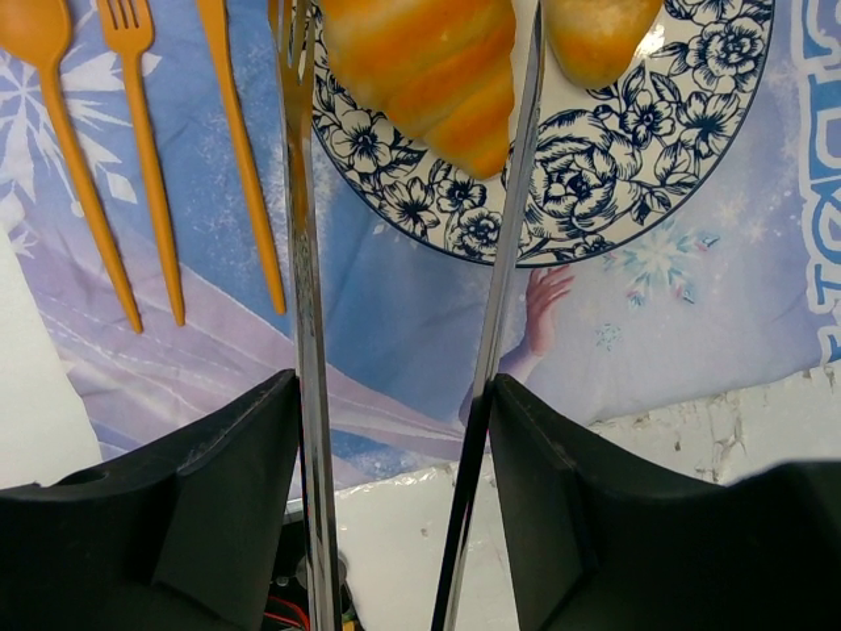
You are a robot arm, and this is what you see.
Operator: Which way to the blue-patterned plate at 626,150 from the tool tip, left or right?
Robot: right
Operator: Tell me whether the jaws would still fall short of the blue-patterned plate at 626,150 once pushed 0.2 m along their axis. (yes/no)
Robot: No.
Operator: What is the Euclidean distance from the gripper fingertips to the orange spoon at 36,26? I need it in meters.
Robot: 0.239
